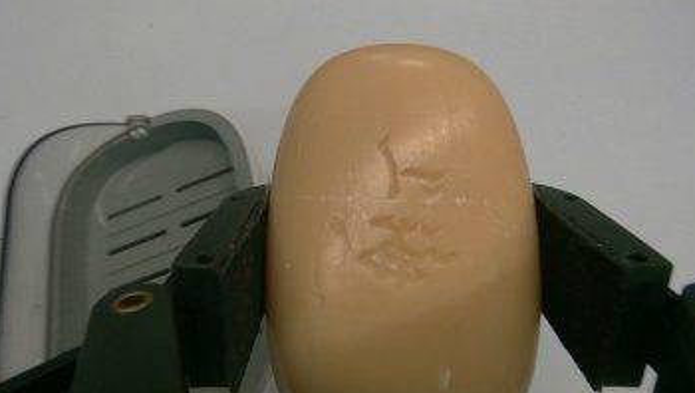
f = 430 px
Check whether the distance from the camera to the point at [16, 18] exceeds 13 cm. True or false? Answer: true
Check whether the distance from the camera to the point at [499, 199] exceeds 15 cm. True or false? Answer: false
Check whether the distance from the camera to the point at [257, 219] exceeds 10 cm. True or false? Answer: false
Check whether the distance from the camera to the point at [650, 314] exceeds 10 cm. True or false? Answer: false
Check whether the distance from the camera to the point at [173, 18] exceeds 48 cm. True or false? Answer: false
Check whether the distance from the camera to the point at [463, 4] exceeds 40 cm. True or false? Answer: false
